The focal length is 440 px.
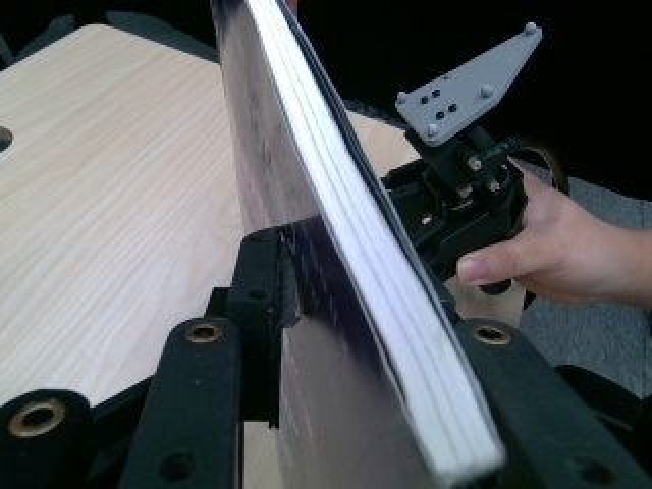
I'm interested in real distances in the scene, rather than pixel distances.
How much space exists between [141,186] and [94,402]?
203mm

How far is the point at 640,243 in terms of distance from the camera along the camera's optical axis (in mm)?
298

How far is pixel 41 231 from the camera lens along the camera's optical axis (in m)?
0.355

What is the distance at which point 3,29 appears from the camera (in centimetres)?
132.5

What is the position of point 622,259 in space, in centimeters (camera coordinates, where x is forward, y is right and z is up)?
(29.1, 18.3, -0.9)

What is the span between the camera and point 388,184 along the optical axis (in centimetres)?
31.8

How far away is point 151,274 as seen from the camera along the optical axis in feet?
1.138

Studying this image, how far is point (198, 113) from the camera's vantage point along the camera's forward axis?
48.1 cm

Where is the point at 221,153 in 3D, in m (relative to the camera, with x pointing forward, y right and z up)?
(0.444, -0.108, 0.093)

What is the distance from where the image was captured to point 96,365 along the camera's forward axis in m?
0.295

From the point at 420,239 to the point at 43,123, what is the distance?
1.341 ft

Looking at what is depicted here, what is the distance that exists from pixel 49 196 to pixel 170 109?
0.165 meters

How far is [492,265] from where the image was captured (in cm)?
26.6

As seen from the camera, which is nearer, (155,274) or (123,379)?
(123,379)

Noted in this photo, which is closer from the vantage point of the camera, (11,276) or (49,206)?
(11,276)

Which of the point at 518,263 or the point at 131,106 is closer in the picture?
the point at 518,263

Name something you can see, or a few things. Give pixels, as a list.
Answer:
- dark illustrated cover [333,204]
